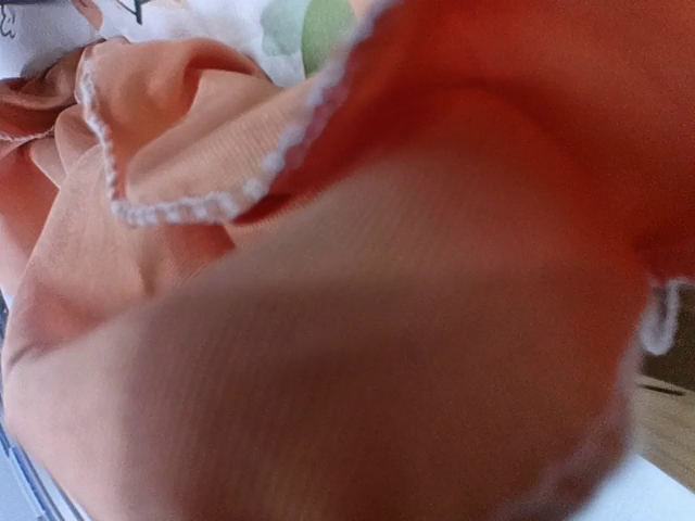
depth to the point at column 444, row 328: 7.5 cm
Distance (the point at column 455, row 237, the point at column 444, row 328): 2.2 cm
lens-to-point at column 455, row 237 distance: 8.4 cm
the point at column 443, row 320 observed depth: 7.5 cm
